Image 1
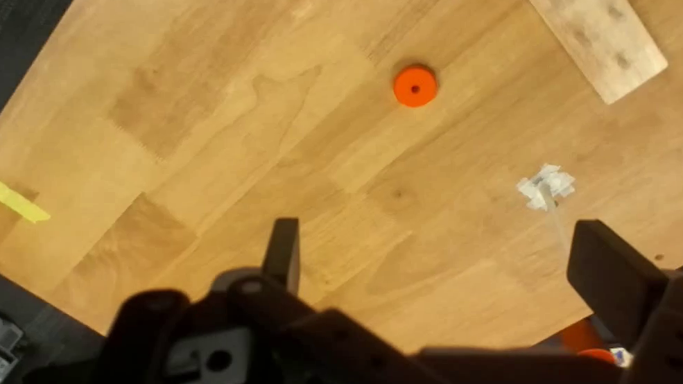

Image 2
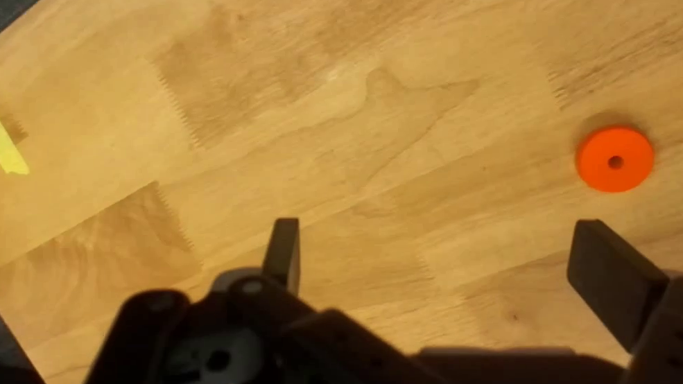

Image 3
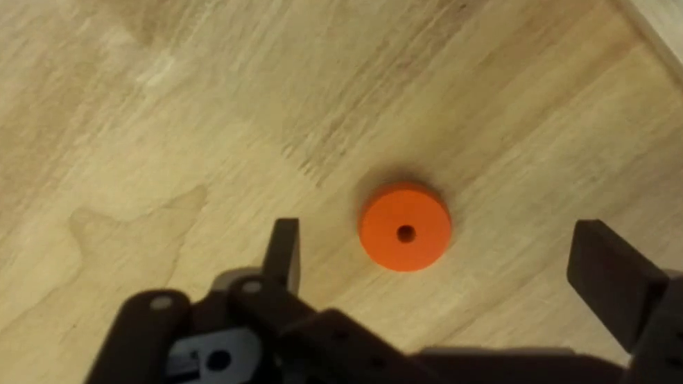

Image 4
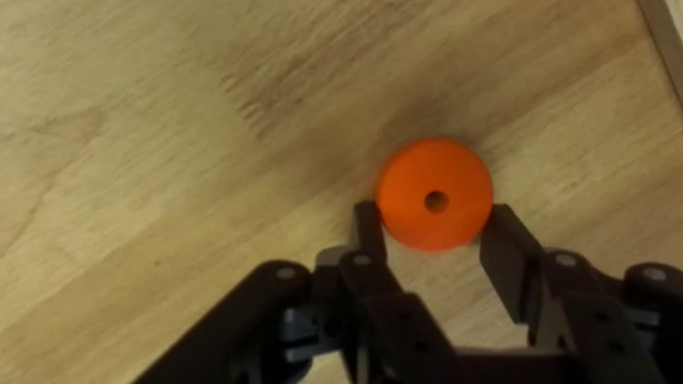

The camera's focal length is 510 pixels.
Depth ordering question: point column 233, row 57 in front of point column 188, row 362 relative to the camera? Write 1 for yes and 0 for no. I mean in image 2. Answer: 0
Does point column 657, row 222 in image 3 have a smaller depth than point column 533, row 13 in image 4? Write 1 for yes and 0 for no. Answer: 0
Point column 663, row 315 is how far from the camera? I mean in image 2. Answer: about 0.099 metres
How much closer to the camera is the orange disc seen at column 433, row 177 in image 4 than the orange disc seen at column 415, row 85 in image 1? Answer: 0.284 metres
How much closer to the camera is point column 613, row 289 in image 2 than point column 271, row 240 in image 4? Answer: 0.031 metres
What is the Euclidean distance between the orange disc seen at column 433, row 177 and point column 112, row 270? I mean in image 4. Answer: about 0.107 metres
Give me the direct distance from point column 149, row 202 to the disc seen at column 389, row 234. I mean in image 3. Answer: about 0.102 metres
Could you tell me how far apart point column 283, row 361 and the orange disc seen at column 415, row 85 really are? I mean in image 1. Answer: about 0.371 metres
